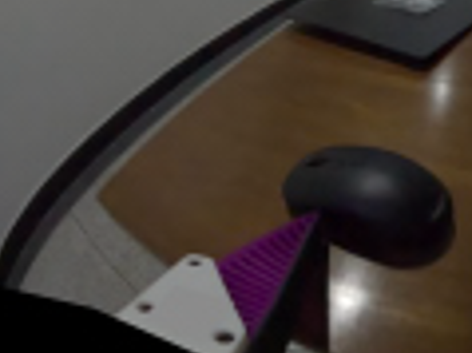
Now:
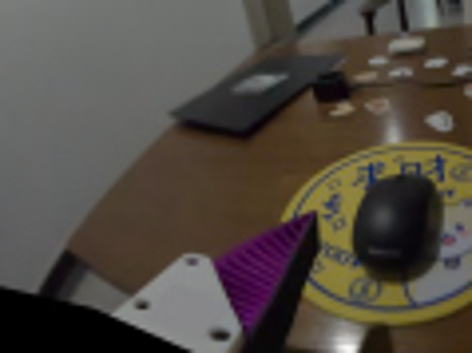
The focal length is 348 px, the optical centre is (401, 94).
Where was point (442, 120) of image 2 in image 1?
out of view
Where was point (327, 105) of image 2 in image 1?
out of view
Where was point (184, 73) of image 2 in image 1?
out of view
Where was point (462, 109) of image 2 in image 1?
out of view
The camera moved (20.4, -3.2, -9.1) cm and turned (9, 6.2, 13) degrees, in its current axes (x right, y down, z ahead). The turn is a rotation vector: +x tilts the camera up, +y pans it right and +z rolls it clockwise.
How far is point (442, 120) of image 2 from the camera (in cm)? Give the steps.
Match in image 1: out of view, so can't triangulate
Estimated depth ≈ 43.5 cm
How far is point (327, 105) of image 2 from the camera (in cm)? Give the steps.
Match in image 1: out of view, so can't triangulate
Estimated depth ≈ 52.3 cm
